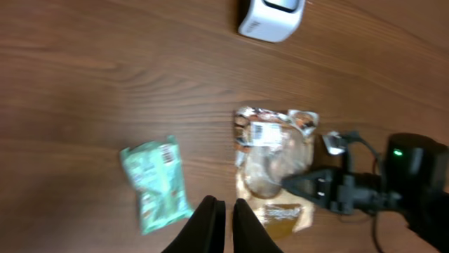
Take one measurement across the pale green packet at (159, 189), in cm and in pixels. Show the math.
Physical size: about 11.8 cm
Edge pixels: (147, 142), (169, 224)
Size in the image = sqrt((169 - 147)^2 + (224 - 142)^2) = 85 px
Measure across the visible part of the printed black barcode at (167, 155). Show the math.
Physical size: about 2.6 cm
Edge pixels: (165, 144), (169, 162)
Size in the image = sqrt((169 - 165)^2 + (162 - 144)^2) = 18 px
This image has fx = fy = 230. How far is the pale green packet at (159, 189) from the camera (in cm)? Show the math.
Depth = focal length * physical size / size in the image = 230 * 11.8 / 85 = 31.9 cm
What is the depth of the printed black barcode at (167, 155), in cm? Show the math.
Depth = focal length * physical size / size in the image = 230 * 2.6 / 18 = 33.2 cm
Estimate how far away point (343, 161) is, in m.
0.382
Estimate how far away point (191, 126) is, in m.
0.364
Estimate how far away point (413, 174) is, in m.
0.321
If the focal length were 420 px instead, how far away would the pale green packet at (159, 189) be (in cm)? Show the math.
Depth = focal length * physical size / size in the image = 420 * 11.8 / 85 = 58.3 cm
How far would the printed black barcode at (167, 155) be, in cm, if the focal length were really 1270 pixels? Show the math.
Depth = focal length * physical size / size in the image = 1270 * 2.6 / 18 = 183.4 cm
